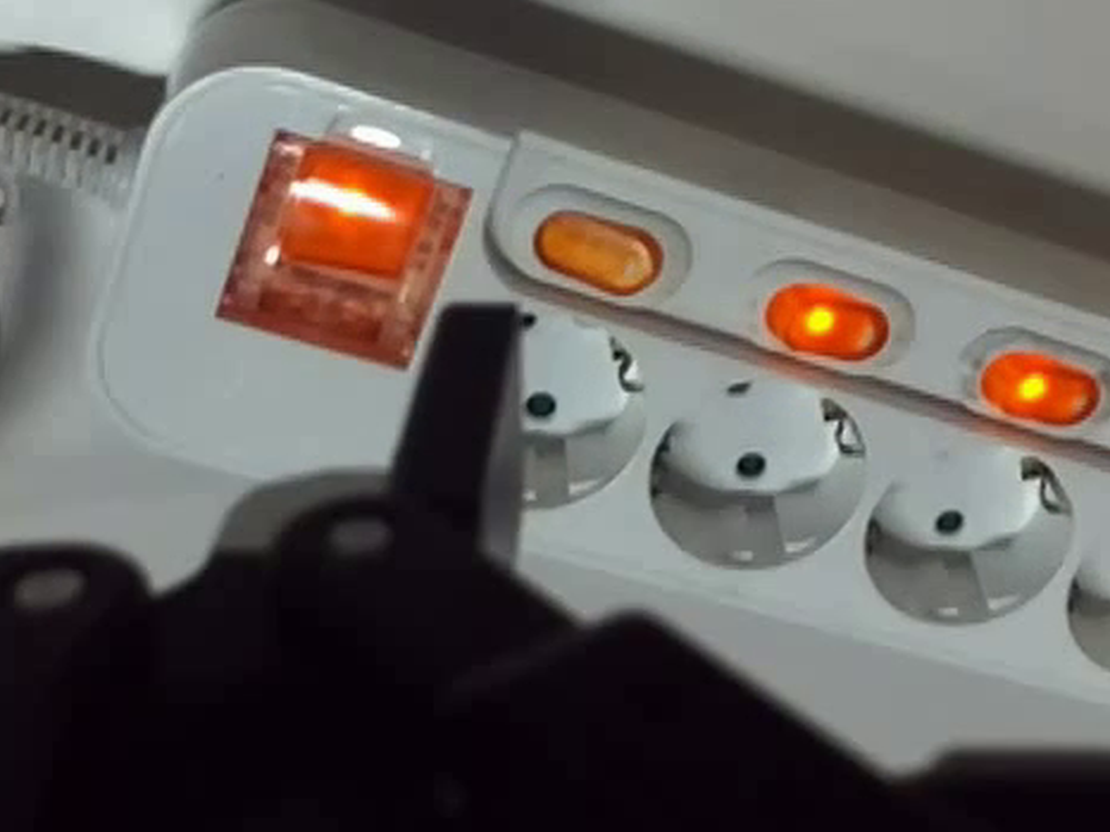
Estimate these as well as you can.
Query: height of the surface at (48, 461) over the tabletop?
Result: 0.0 centimetres
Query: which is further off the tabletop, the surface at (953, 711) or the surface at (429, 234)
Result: the surface at (429, 234)
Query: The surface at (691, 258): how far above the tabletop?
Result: 3.5 centimetres
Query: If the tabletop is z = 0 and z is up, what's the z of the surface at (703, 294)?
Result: 3.4 centimetres
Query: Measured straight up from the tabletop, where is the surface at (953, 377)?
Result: 3.3 centimetres
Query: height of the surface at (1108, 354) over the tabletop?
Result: 3.5 centimetres
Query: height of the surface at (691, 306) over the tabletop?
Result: 3.4 centimetres
